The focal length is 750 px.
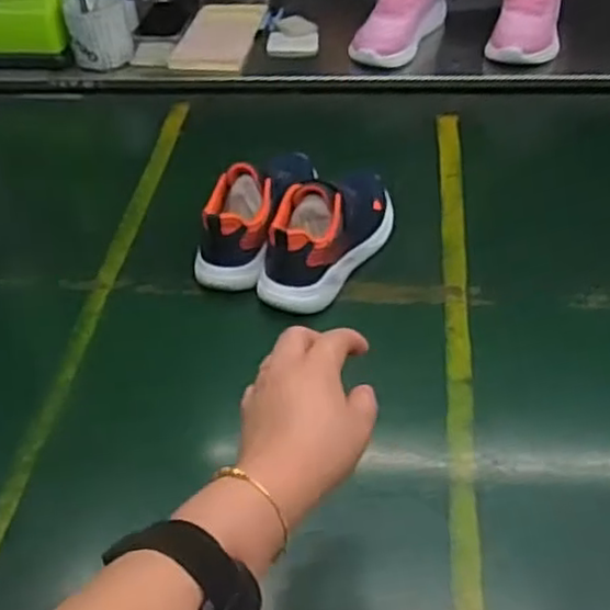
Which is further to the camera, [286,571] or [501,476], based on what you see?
[286,571]

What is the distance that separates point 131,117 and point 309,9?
33.0 cm

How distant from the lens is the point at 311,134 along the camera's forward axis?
1107mm

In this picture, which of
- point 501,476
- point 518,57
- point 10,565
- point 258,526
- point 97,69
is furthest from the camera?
point 97,69

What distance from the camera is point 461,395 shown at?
63.7 cm

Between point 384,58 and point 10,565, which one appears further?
point 384,58

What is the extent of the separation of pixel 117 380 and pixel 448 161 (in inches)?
17.77

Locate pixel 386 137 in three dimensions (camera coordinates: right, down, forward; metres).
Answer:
(0.117, -0.238, 1.098)

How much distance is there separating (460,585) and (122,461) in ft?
1.174

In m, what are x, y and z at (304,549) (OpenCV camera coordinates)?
(-0.001, 0.221, 0.667)

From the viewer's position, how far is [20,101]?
1.071 meters

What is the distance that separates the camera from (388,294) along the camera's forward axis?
736 millimetres

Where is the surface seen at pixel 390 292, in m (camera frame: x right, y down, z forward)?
(0.083, -0.012, 0.744)

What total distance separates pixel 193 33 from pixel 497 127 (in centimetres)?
45.1

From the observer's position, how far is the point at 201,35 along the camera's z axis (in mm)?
1093

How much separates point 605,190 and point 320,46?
42.9 centimetres

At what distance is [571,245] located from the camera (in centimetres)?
94.2

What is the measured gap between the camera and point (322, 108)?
1.089 m

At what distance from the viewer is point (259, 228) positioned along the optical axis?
71.6 centimetres

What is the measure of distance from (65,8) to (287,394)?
0.830 meters

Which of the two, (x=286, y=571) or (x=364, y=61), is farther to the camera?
(x=364, y=61)

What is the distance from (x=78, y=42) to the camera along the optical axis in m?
1.019

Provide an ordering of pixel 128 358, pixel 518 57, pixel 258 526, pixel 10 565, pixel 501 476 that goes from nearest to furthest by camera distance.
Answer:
pixel 258 526 < pixel 501 476 < pixel 10 565 < pixel 128 358 < pixel 518 57
